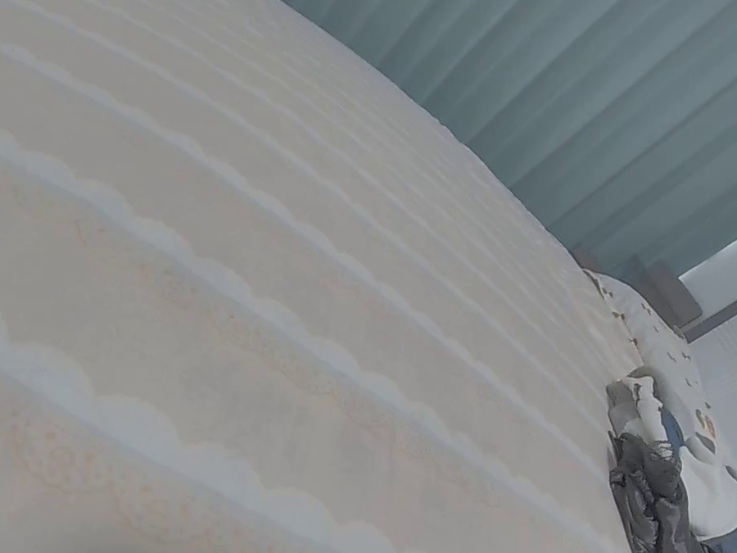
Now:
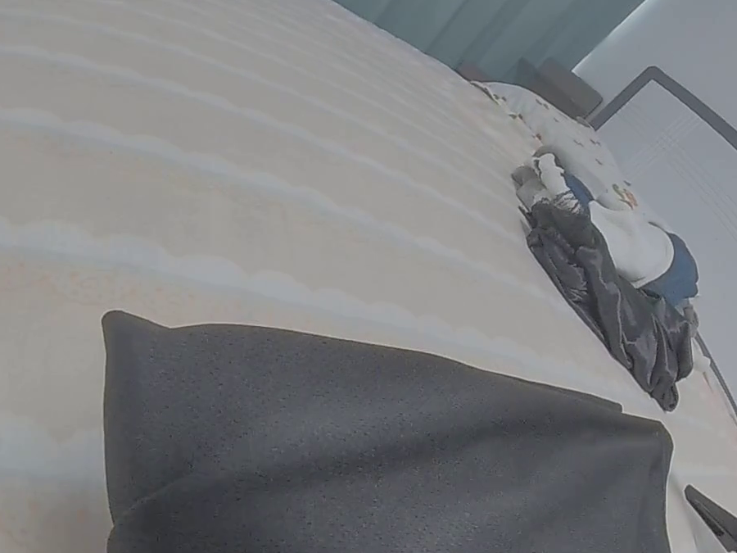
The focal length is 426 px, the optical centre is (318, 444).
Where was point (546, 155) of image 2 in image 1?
[646, 378]
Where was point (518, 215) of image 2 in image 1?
[607, 443]
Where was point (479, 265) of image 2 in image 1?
[563, 515]
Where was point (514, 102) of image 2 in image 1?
[620, 301]
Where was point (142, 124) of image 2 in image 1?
[276, 283]
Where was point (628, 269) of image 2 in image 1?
[699, 525]
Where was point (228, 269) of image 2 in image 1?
[319, 516]
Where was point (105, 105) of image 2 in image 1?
[244, 245]
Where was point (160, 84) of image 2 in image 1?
[307, 232]
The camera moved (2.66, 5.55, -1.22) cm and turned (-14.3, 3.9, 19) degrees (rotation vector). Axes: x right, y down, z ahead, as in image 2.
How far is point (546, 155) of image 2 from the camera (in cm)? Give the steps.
Match in image 1: (646, 378)
Lens distortion: too large to triangulate
Estimated depth ≈ 48.2 cm
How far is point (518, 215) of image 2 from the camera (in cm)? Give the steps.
Match in image 1: (607, 443)
Lens distortion: too large to triangulate
Estimated depth ≈ 41.0 cm
